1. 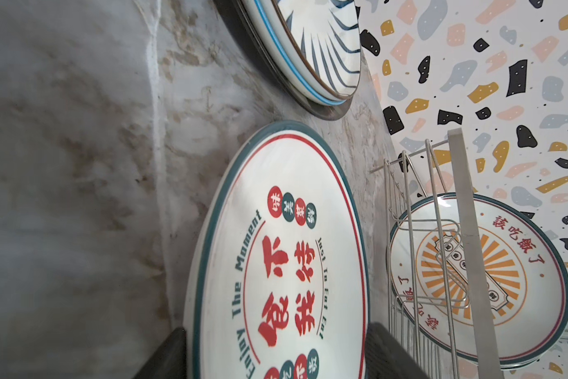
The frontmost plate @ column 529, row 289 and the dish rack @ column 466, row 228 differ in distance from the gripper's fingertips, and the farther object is the frontmost plate.
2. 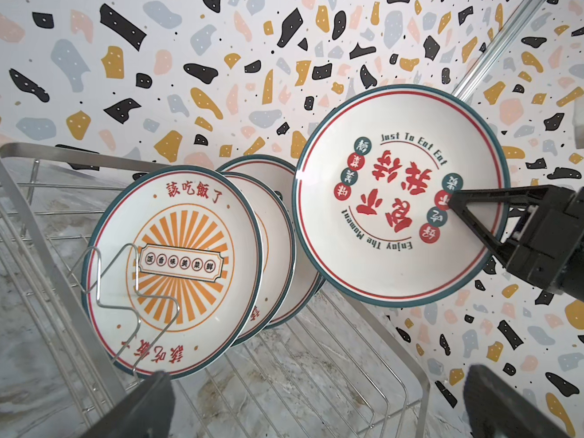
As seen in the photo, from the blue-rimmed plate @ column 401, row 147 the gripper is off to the left.
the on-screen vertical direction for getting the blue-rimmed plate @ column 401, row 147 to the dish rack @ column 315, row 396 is down
